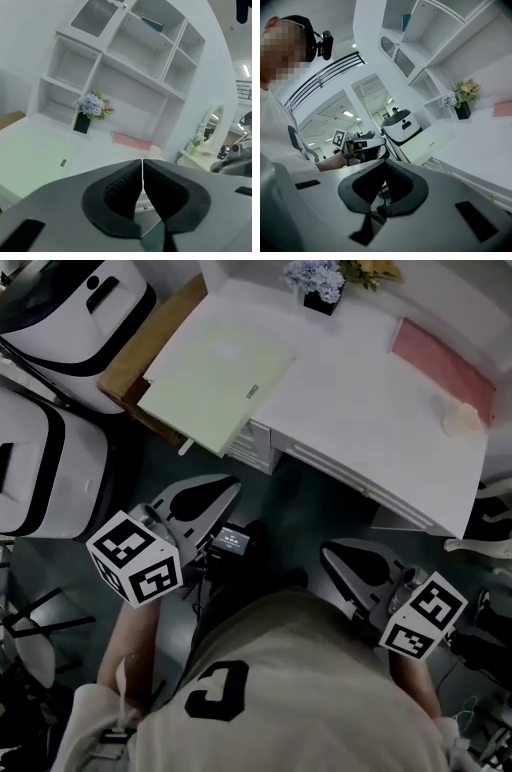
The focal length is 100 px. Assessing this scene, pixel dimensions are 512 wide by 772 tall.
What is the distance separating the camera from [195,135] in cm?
114.9

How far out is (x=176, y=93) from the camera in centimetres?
68.1

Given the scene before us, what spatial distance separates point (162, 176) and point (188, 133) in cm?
132.8

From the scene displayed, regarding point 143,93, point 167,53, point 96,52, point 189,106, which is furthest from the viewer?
point 189,106

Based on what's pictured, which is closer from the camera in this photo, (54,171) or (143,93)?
(54,171)

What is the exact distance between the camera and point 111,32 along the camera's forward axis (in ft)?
1.426

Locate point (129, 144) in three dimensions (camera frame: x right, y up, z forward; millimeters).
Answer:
(27, -139, 799)

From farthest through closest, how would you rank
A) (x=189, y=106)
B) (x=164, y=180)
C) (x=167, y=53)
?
(x=189, y=106) > (x=167, y=53) > (x=164, y=180)

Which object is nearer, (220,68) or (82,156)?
(82,156)

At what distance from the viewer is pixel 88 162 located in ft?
1.503

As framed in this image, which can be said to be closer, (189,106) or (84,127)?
(84,127)

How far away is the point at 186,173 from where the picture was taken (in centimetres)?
7.3

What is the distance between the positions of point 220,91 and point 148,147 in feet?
4.524

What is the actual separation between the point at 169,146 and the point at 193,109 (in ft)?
1.677

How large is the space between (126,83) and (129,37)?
38.6cm

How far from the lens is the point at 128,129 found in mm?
944

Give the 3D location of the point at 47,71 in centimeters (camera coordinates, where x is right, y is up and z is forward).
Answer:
(-47.3, 29.4, 50.3)

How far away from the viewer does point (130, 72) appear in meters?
0.660

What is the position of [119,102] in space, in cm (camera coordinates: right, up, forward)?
(-5.6, 19.2, 83.9)

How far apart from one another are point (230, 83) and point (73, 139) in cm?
225.1

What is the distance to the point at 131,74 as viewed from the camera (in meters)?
0.707

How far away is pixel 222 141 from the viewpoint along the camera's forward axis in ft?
5.074

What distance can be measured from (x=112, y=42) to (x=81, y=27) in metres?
0.304
